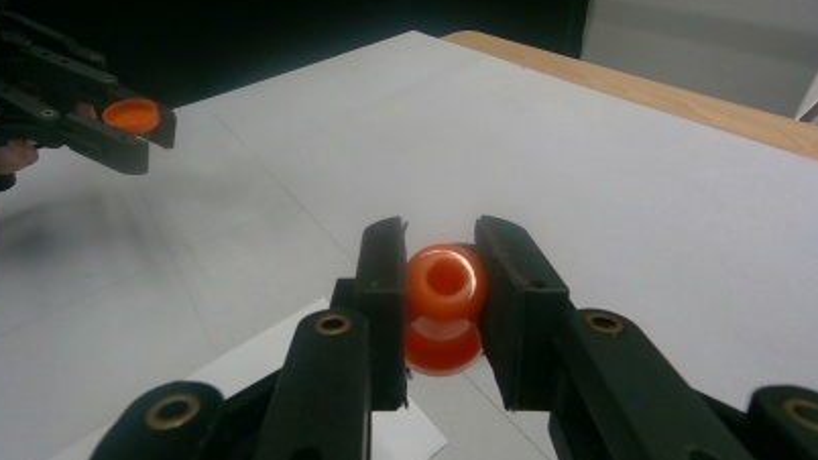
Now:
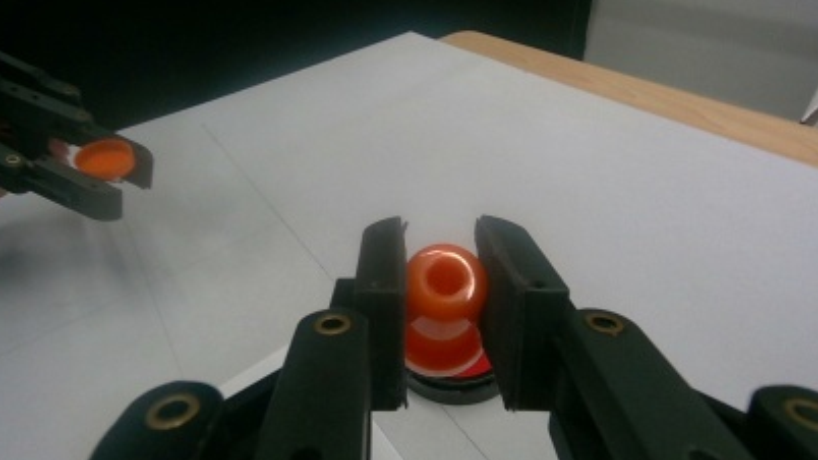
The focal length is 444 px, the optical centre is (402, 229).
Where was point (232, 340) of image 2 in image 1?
[254, 305]
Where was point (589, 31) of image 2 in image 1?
[585, 33]
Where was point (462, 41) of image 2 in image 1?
[464, 40]
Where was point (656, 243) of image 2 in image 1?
[646, 220]
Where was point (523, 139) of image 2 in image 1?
[523, 128]
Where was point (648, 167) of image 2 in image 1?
[639, 154]
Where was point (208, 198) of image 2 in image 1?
[224, 181]
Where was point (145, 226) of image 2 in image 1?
[165, 206]
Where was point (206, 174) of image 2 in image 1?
[221, 159]
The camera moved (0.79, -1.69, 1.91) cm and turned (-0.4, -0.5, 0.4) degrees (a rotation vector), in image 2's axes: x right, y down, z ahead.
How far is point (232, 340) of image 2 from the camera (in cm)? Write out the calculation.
Match in image 1: (254, 305)
Lens distortion: small
Corrected for the turn = (254, 305) rotated by (0.4, 0.5, -0.4) degrees = (259, 303)
Parallax in y = 303 - 340 = -37 px
Pixels from centre = 303 - 229 = 74 px
Depth = (focal length * move down - pixels from centre * move ahead) / parallax = (444 * (-1.69) - 74 * 1.91) / (-37) = (-750.36 - 141.34) / (-37) = -891.7 / (-37) = 24.1 cm
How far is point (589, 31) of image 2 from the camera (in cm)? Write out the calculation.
Match in image 1: (585, 33)
Lens distortion: small
Corrected for the turn = (585, 33) rotated by (0.4, 0.5, -0.4) degrees = (589, 27)
Parallax in y = 27 - 31 = -4 px, too small to triangulate
Estimated depth: about 158.2 cm
